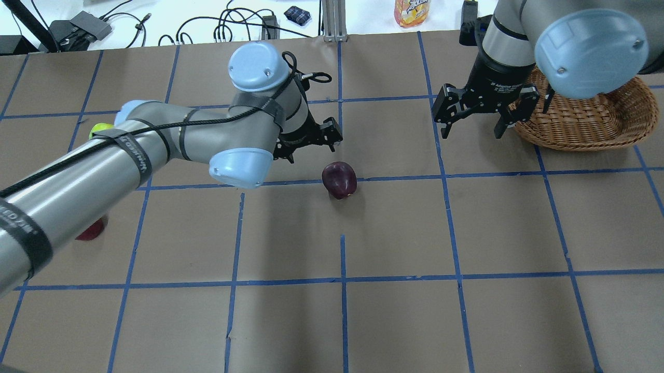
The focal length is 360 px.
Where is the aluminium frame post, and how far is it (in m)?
(333, 11), 0.973 m
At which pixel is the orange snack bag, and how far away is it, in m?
(407, 13), 1.141 m
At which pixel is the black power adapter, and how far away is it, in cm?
(271, 28), 117.2 cm
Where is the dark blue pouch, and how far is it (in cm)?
(298, 16), 120.6 cm
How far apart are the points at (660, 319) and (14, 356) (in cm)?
131.9
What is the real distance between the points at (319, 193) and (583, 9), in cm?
63.6
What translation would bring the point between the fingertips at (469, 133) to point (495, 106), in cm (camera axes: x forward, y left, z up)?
-8.5, -0.6, 2.8
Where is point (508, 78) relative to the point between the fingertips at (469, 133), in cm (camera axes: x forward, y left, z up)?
-15.2, 0.6, 5.0
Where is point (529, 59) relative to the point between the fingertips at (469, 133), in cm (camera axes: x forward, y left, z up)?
-17.5, -0.9, 6.6
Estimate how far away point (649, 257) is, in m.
0.771
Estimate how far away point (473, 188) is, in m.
0.858
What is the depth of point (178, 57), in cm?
108.5
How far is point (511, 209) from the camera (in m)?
0.832
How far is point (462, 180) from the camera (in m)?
0.867
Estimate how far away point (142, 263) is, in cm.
83.0
